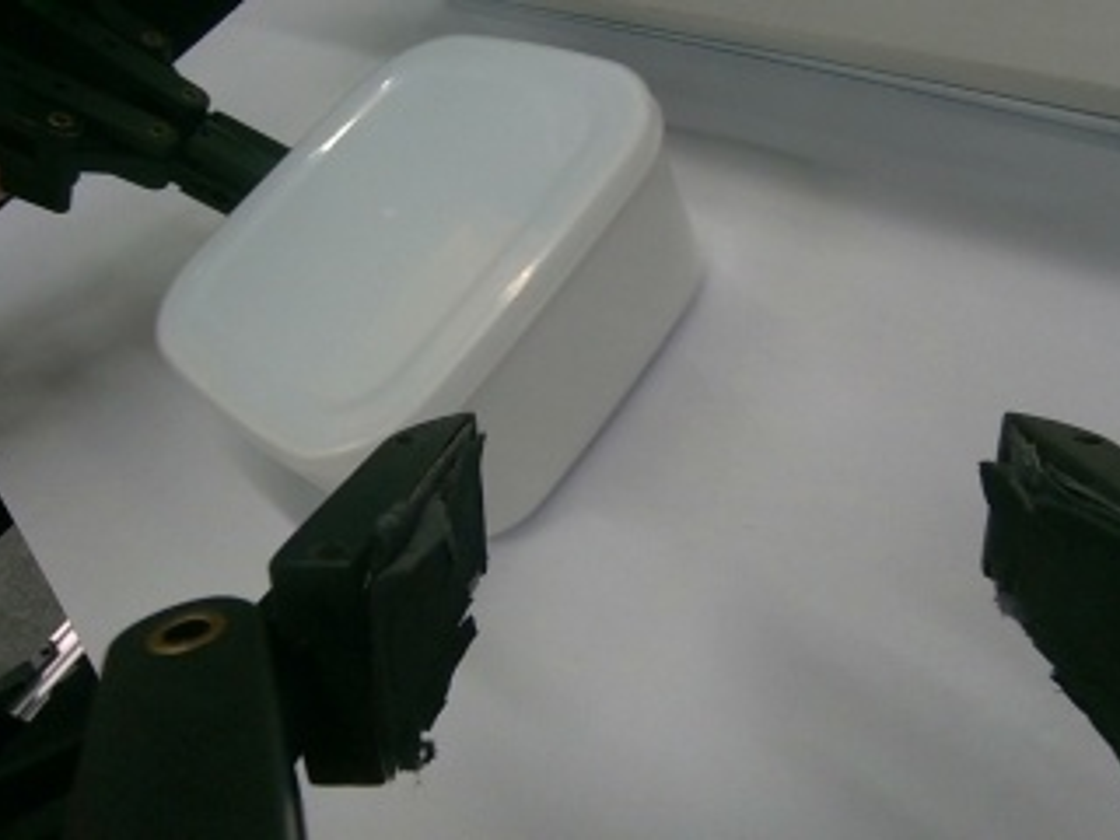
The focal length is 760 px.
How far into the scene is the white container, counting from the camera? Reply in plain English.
Looks like 17.3 cm.
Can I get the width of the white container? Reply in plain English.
Just about 11.9 cm.
